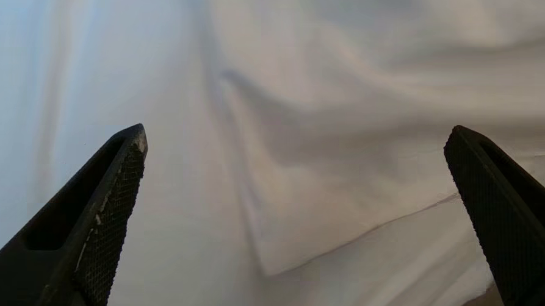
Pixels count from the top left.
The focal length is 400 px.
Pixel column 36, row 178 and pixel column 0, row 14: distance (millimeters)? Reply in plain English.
Somewhere around 97 mm.
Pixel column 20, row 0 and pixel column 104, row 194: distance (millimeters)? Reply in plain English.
Somewhere around 173 mm.
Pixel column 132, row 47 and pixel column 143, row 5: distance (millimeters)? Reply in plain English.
Somewhere around 24 mm.
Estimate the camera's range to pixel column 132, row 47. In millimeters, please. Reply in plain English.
Roughly 191 mm.
